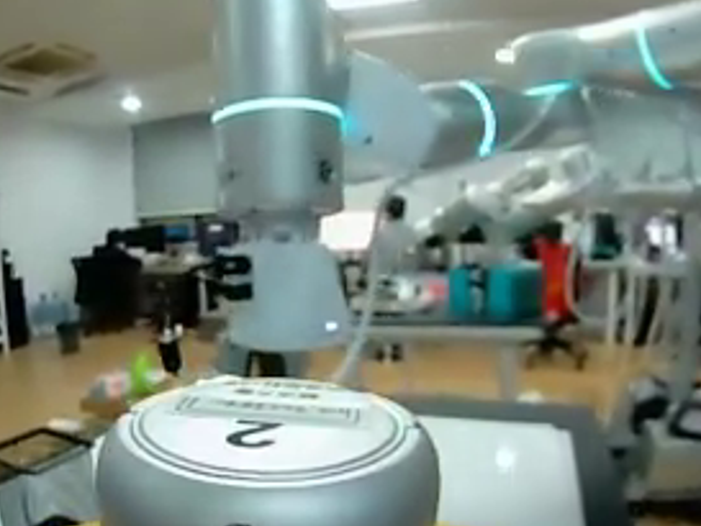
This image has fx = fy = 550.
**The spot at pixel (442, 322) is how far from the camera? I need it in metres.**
1.697 metres

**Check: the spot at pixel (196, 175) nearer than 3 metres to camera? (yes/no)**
no

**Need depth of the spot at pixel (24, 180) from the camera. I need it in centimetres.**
481.1 centimetres

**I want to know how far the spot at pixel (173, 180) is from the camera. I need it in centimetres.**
576.3 centimetres

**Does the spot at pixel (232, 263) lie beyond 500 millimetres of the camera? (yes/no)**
no

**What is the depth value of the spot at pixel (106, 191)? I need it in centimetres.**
578.0 centimetres

